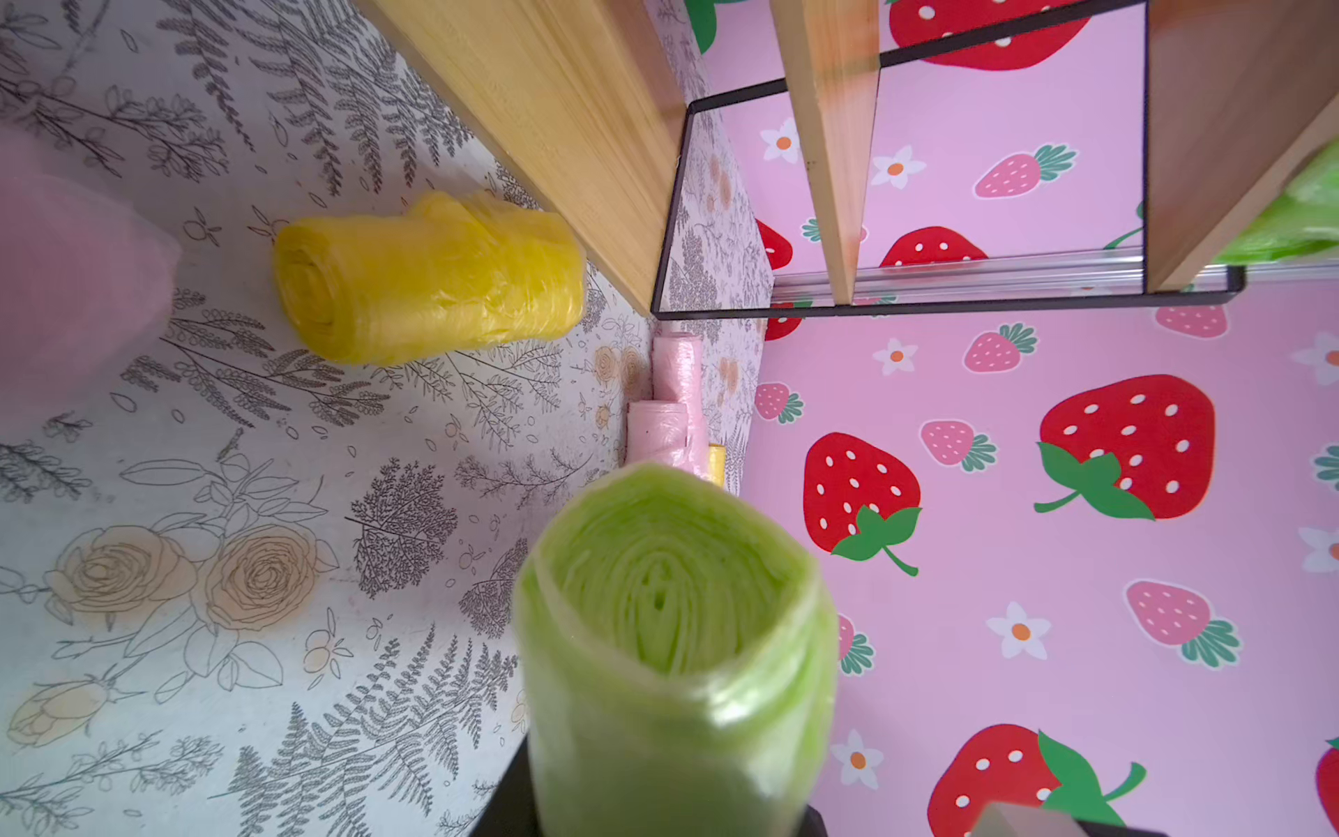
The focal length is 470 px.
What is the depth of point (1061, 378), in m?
0.62
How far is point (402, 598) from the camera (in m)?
0.24
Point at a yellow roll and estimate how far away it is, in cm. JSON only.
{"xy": [462, 274], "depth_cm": 19.9}
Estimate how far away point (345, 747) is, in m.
0.22
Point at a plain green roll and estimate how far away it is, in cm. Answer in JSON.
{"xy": [648, 678], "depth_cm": 8.3}
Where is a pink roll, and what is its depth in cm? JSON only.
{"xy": [657, 420], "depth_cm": 38.4}
